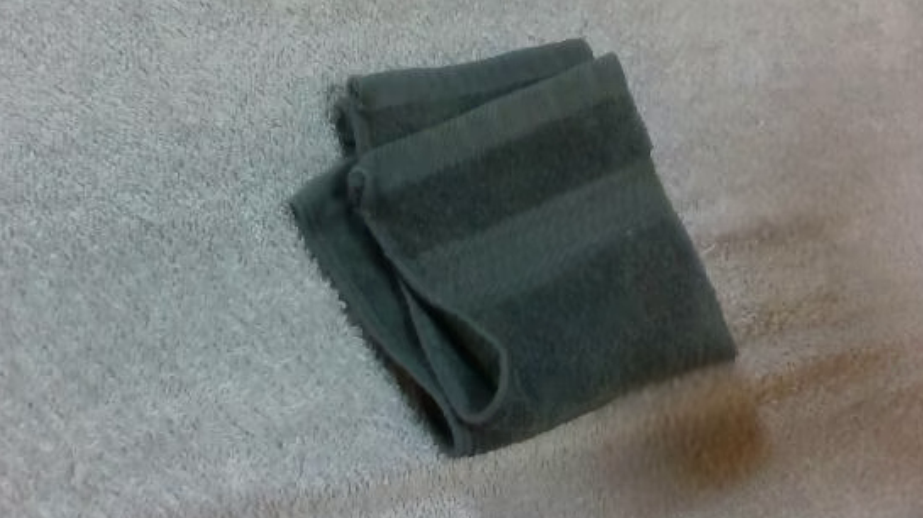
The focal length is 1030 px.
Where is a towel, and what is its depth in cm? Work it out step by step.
Location: (495, 229)
Opposite edges: (430, 70), (570, 419)
Apparent size = sqrt((570 - 430)^2 + (419 - 70)^2) = 376 px
True size ≈ 14.6 cm
Depth = focal length * true size / apparent size = 1030 * 14.6 / 376 = 40.0 cm
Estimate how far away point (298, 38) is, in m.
0.393
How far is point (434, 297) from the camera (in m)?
0.377
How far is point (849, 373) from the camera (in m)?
0.479
